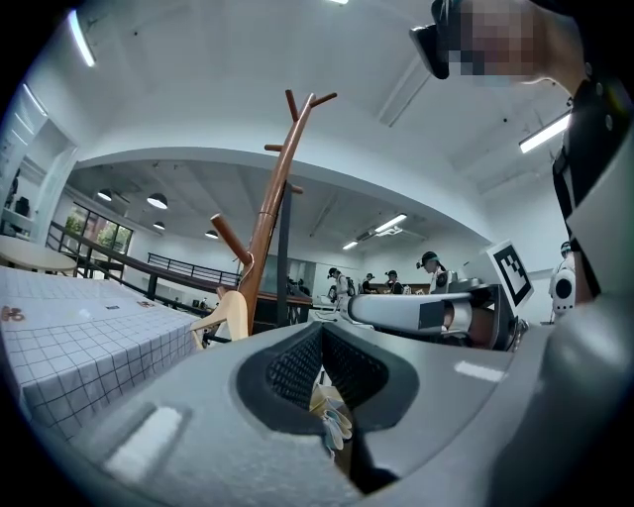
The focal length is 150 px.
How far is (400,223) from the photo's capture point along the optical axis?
3.70m

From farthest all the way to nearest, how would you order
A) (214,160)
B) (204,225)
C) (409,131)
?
1. (204,225)
2. (409,131)
3. (214,160)

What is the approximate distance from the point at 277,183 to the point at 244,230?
5.35 meters

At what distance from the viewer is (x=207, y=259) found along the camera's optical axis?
4.77m

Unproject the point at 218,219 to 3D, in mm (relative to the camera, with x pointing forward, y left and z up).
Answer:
(177, 134, 43)

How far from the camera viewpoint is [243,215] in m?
4.92

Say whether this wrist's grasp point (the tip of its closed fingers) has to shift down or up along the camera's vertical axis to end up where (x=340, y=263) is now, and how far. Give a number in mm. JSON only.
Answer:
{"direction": "down", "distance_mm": 414}

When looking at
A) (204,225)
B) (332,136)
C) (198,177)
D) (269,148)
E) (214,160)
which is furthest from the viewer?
(204,225)

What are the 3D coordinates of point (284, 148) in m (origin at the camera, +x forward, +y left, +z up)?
(0.291, 0.076, 0.231)

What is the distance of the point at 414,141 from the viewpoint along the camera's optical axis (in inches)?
71.23

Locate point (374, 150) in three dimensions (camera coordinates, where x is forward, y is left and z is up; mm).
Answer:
(1548, -682, 1230)

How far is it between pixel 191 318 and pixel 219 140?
1.58 metres

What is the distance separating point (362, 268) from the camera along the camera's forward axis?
5.37m

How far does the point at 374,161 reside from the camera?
4.885 ft

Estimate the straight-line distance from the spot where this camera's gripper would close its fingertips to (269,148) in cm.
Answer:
42.4

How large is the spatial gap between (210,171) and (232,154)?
286.5 cm

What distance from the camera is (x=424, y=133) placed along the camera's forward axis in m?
1.68

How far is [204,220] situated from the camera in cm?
474.1

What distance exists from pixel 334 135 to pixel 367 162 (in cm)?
50.6

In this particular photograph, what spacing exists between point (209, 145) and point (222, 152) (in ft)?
0.56

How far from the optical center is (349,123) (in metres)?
1.56

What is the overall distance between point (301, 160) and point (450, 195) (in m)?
2.22

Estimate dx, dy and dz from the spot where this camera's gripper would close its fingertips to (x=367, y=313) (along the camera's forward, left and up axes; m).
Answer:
(0.007, -0.033, 0.001)

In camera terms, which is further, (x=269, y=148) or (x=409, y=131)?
(x=409, y=131)

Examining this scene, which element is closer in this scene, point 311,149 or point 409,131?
point 311,149

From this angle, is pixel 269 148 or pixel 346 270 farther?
pixel 346 270

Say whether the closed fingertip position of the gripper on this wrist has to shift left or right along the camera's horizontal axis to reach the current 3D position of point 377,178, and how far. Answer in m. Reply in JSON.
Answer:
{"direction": "right", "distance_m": 0.614}
